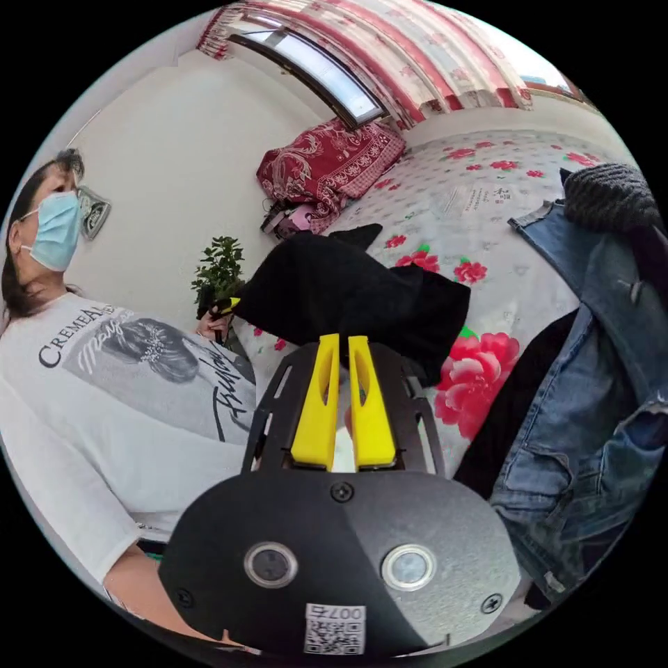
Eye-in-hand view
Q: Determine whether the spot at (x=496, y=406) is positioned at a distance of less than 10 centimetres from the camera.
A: no
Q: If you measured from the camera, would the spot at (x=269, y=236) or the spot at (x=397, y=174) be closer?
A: spot at (x=397, y=174)
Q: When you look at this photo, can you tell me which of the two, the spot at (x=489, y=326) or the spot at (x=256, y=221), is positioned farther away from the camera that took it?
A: spot at (x=256, y=221)
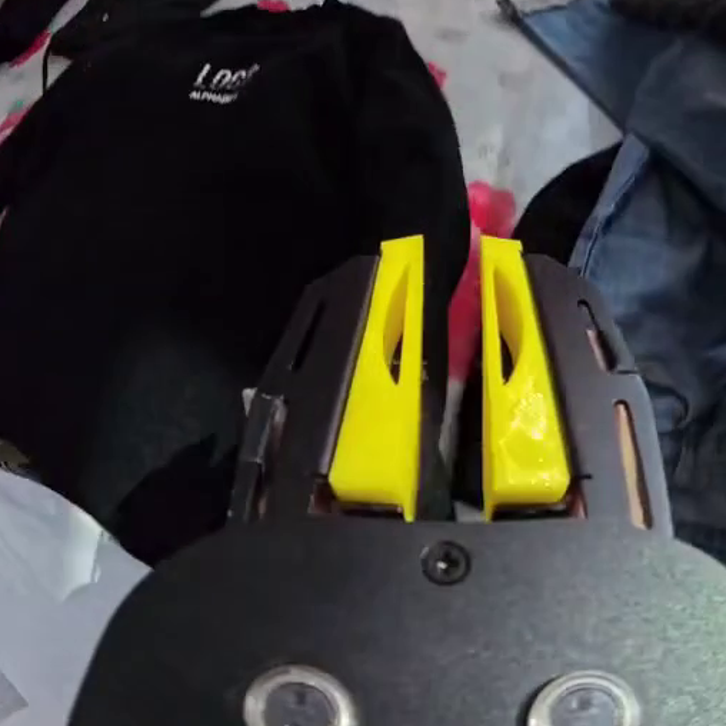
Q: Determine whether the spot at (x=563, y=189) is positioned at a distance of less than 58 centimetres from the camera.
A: yes
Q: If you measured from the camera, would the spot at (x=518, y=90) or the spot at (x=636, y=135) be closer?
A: spot at (x=636, y=135)
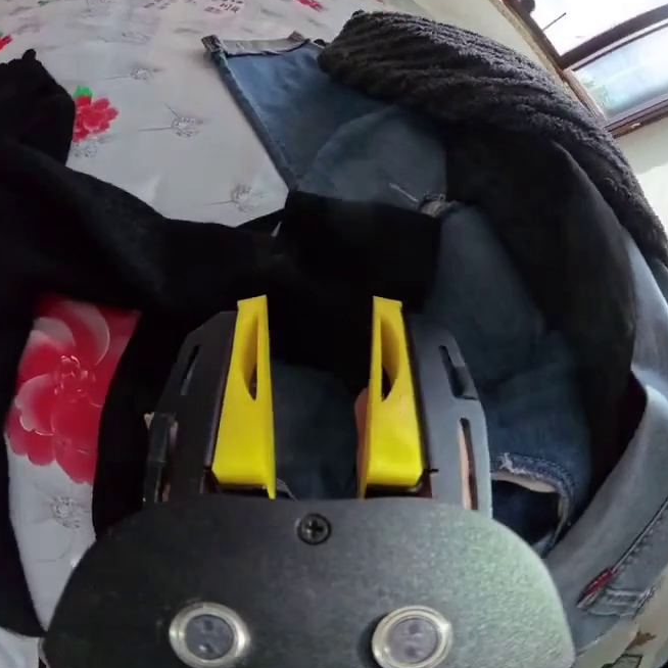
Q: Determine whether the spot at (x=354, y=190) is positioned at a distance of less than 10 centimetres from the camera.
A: no
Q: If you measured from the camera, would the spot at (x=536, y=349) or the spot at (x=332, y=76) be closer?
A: spot at (x=536, y=349)
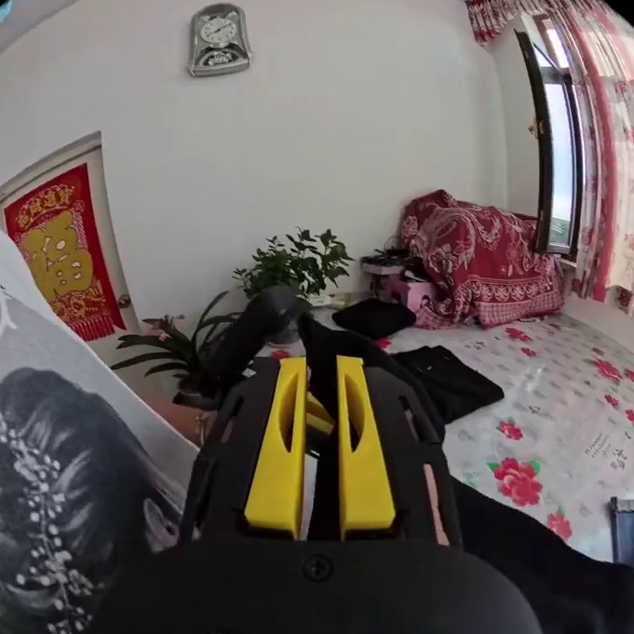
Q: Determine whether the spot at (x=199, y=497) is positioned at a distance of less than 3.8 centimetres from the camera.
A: no
